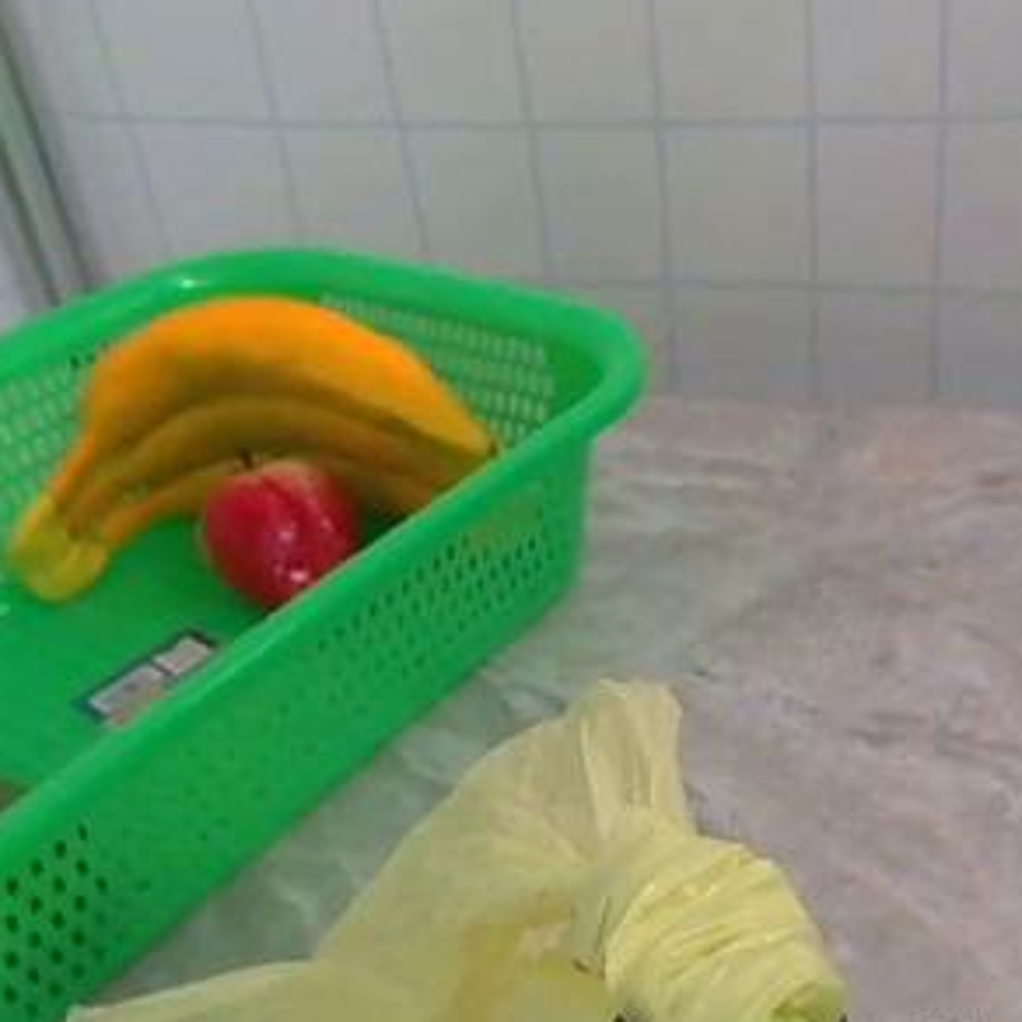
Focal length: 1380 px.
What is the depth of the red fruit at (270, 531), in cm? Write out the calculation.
Physical span ≈ 5.6 cm
Edges: (215, 569), (337, 487)
Span in pixels = √((337 - 215)² + (569 - 487)²) = 147 px
Depth = focal length × physical span / span in pixels = 1380 × 5.6 / 147 = 52.6 cm
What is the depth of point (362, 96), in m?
0.72
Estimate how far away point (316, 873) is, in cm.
43.5
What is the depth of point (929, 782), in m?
0.45
